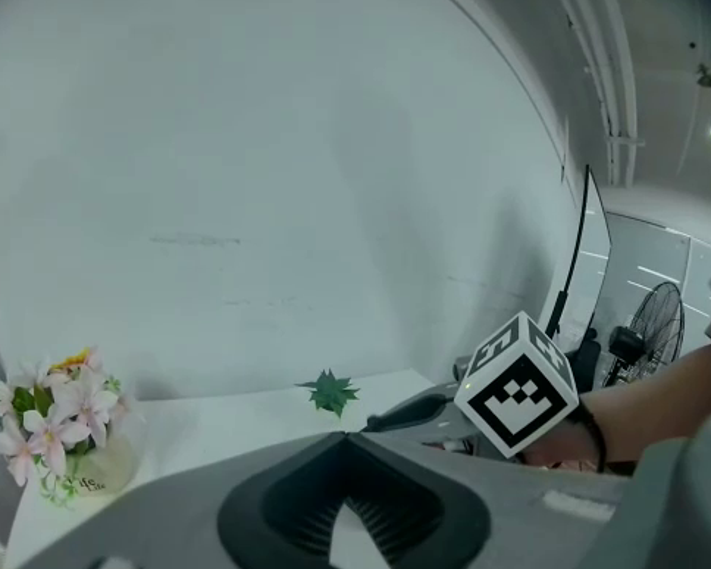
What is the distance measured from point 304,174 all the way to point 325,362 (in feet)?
1.440

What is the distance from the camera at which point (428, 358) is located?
2.550 feet

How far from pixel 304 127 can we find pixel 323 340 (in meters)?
0.469

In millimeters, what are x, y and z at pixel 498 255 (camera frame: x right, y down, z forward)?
(616, -141, 885)

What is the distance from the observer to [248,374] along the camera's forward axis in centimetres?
43.6

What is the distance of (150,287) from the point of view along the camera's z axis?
0.304 meters

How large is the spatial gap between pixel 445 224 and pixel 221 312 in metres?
0.649

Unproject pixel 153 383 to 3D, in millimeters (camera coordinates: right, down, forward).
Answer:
(-411, 186, 318)

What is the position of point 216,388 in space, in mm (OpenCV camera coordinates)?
(-305, 222, 397)

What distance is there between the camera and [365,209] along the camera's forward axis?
1.670 ft

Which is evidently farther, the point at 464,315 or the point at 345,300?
the point at 464,315

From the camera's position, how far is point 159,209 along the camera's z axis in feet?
0.961

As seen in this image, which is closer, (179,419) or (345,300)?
(179,419)

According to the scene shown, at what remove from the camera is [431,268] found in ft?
2.205

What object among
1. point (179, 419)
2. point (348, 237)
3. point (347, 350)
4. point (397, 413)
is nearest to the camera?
point (397, 413)

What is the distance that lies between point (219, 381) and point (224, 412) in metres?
0.086

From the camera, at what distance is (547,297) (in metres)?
1.430

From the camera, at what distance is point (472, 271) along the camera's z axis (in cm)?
79.9

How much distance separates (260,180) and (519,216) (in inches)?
43.28

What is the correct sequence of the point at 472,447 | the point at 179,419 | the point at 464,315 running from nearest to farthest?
1. the point at 472,447
2. the point at 179,419
3. the point at 464,315

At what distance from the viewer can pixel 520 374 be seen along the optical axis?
118 millimetres

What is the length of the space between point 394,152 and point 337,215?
0.726ft
